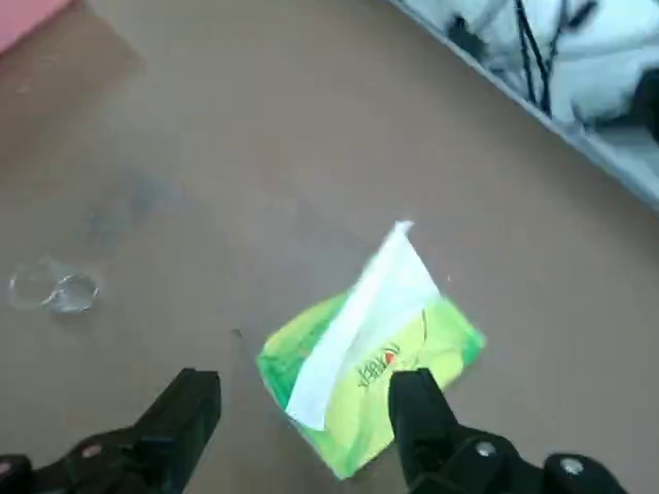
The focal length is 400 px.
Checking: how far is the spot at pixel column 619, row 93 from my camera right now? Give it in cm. From where the picture was taken, the spot at pixel column 619, row 93 is about 34.9 cm away.
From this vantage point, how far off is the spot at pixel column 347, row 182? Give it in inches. The spot at pixel column 347, row 182 appears at a camera distance of 13.8 in.
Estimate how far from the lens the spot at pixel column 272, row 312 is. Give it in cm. Relative to the camera, the spot at pixel column 272, row 312 sits at a depth of 32.5 cm.
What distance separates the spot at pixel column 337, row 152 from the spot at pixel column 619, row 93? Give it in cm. The Euclidean distance from the spot at pixel column 337, row 152 to the spot at pixel column 619, row 93 measures 25.5 cm.
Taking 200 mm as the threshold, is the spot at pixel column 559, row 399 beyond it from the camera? Yep
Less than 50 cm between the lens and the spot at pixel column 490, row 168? Yep
